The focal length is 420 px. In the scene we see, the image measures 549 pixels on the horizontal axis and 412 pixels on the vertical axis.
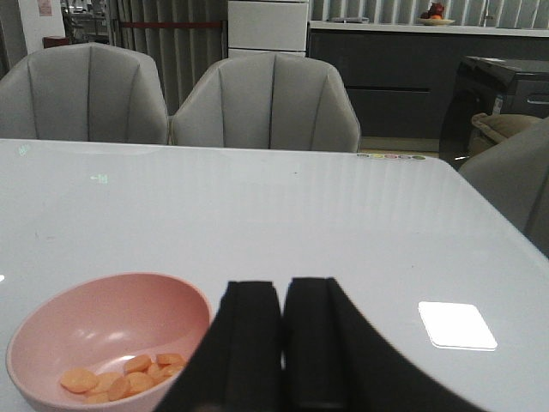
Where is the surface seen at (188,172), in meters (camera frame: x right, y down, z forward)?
(-0.148, -0.041, 0.748)

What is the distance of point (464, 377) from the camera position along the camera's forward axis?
345mm

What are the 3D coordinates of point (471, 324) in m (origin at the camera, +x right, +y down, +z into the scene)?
(0.190, 0.122, 0.406)

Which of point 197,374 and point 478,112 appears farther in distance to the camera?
point 478,112

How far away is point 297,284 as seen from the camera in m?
0.115

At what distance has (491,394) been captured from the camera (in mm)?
330

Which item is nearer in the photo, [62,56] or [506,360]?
[506,360]

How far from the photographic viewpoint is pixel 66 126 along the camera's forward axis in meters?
1.155

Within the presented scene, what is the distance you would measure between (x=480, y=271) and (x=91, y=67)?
3.541ft

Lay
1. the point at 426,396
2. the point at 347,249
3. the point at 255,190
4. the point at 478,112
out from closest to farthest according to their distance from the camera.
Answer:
1. the point at 426,396
2. the point at 347,249
3. the point at 255,190
4. the point at 478,112

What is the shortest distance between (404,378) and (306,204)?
57.0 centimetres

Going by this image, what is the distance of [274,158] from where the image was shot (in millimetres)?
833

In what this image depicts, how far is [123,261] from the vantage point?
1.592 ft

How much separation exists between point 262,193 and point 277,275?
0.749 feet

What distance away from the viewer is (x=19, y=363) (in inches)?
11.24

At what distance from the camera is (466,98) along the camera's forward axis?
1.932m

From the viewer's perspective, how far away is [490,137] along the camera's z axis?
151.7cm

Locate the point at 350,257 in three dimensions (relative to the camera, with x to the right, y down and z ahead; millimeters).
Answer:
(94, 74, 506)

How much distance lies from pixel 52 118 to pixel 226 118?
0.466 metres

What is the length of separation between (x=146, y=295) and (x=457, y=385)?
0.265 metres

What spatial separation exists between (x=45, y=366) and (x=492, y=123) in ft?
5.301

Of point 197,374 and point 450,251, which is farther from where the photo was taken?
point 450,251

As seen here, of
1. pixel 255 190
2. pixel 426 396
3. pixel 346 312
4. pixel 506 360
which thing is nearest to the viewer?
pixel 426 396
